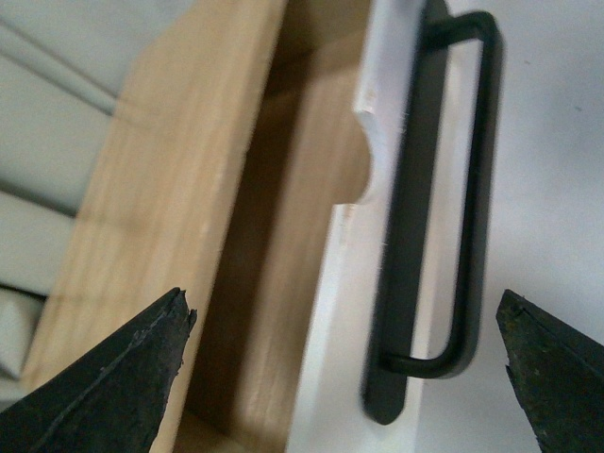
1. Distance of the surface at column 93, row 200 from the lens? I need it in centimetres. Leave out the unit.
35.1
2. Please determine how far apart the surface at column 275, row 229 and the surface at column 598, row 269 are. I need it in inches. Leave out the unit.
8.5
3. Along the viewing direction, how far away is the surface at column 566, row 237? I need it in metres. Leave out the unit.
0.259
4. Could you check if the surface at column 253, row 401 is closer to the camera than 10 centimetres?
no
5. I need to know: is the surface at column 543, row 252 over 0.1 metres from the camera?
yes
